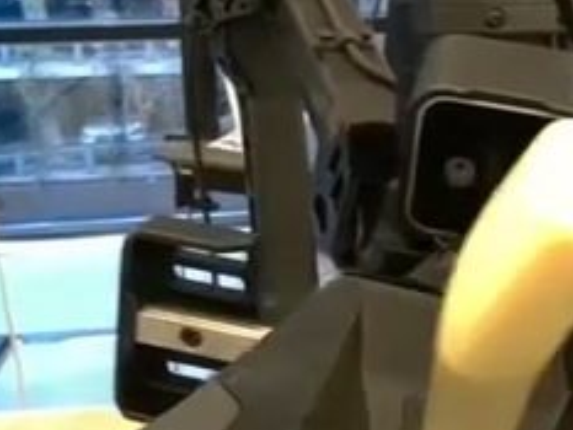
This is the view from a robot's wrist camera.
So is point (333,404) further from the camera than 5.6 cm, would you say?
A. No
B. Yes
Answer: B. Yes
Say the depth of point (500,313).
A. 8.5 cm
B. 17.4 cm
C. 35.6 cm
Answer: A. 8.5 cm
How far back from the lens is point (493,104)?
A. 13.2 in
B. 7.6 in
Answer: B. 7.6 in
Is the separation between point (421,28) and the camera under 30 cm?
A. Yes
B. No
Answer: A. Yes
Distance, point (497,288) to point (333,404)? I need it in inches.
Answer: 0.8 in
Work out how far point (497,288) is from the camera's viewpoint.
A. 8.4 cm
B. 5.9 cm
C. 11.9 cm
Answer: A. 8.4 cm
